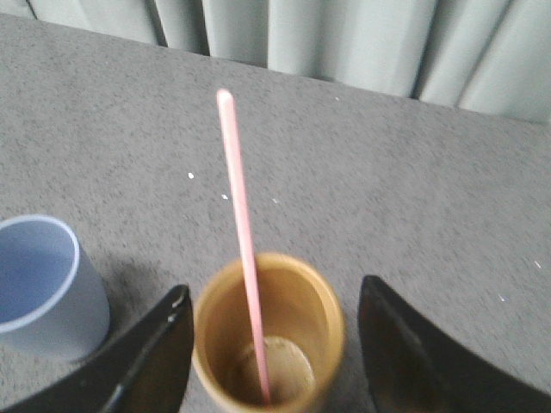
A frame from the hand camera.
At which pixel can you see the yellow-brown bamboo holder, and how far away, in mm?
(320, 331), 255 millimeters

